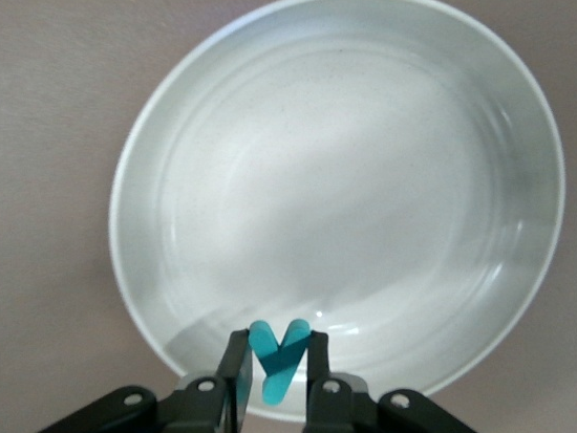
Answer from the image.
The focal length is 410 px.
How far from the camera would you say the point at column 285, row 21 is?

About 14.8 cm.

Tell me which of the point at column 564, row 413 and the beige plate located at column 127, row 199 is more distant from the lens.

The point at column 564, row 413.

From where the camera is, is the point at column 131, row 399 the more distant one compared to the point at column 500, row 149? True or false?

False.

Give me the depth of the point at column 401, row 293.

About 21.2 cm.

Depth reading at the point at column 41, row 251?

About 18.8 cm.

